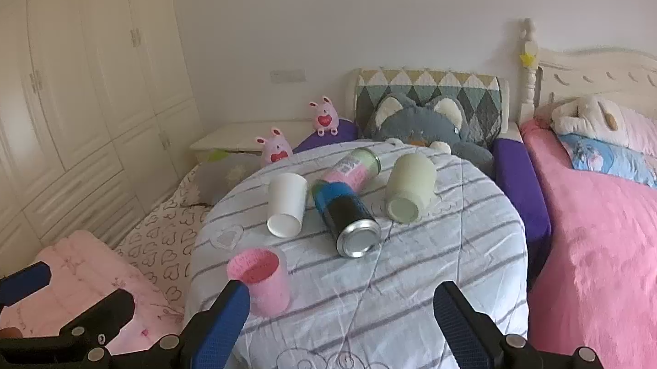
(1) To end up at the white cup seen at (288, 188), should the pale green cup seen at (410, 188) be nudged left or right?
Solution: left
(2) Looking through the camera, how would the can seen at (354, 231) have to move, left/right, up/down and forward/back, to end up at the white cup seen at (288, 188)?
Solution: 0.100m left; 0.062m up; 0.083m forward
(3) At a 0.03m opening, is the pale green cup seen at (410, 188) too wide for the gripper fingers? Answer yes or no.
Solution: yes
